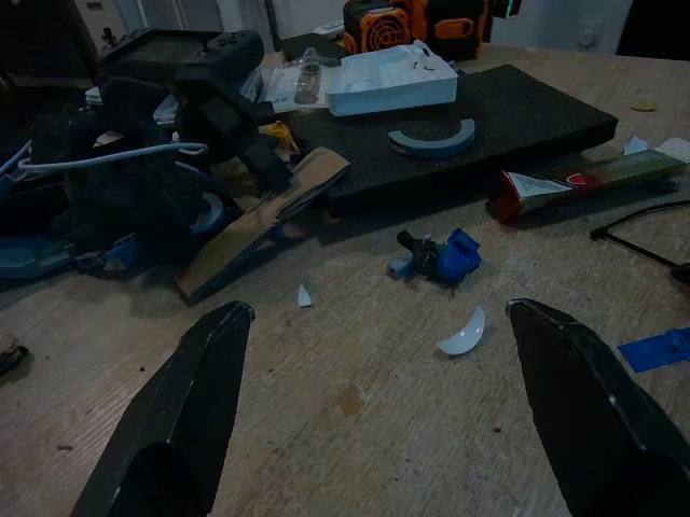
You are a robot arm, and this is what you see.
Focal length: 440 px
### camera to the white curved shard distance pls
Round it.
24 centimetres

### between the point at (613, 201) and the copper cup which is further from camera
I can't find the copper cup in this picture.

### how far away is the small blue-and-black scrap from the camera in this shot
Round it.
27 centimetres

